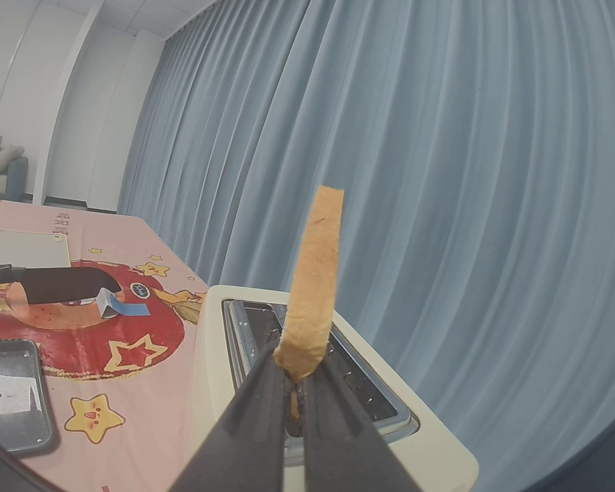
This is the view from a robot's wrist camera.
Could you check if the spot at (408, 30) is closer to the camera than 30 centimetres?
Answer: No
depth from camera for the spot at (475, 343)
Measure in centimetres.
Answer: Around 62 centimetres.
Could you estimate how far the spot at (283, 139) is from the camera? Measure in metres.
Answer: Looks like 1.07 metres.
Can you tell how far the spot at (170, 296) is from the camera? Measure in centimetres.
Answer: The spot at (170, 296) sits about 44 centimetres away.
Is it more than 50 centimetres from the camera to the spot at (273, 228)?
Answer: Yes
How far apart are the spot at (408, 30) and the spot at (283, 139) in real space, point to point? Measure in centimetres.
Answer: Best guess: 70 centimetres.
